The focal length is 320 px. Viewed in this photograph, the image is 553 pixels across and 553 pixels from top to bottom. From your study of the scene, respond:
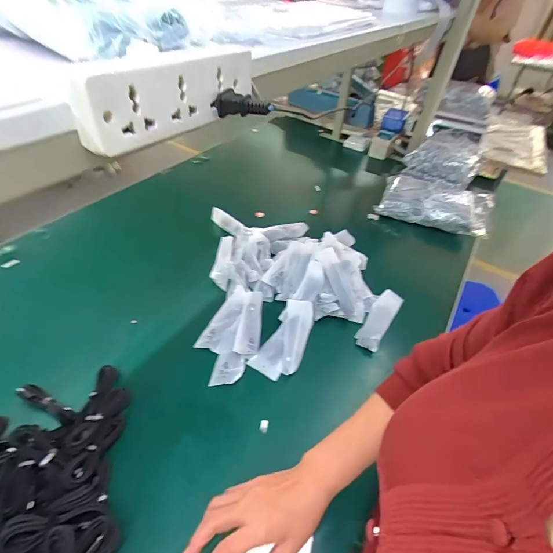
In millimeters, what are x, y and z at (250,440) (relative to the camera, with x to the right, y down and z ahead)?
(-45, 284, 564)

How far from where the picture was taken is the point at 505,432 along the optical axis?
191 millimetres

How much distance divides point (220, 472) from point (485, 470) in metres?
0.459

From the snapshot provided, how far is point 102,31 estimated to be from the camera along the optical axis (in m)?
0.259

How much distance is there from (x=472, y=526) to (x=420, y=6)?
3.967 ft

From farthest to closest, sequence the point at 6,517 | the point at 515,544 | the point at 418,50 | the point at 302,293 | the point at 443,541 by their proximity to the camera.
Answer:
the point at 418,50
the point at 302,293
the point at 6,517
the point at 443,541
the point at 515,544

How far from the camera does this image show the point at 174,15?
0.302 m

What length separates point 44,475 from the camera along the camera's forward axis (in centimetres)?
44.9

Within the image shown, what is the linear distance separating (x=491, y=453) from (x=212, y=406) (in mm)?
464

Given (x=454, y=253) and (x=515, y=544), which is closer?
(x=515, y=544)

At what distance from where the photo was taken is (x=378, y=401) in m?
0.409

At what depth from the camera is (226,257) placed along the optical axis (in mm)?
792

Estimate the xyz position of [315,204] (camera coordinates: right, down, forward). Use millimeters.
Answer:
(149, -279, 1255)

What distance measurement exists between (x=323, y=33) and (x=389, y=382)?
1.649 feet

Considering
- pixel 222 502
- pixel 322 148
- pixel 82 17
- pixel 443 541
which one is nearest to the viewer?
pixel 443 541

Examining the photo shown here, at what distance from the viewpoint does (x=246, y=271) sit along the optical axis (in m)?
0.778

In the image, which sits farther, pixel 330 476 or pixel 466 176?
pixel 466 176

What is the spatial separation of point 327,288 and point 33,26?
59.4 cm

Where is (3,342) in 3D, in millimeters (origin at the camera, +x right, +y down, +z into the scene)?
(-651, 158, 775)

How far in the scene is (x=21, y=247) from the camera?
2.577ft

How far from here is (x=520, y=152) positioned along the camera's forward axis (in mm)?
1441

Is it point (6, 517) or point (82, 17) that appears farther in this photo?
point (6, 517)

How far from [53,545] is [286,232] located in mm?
720
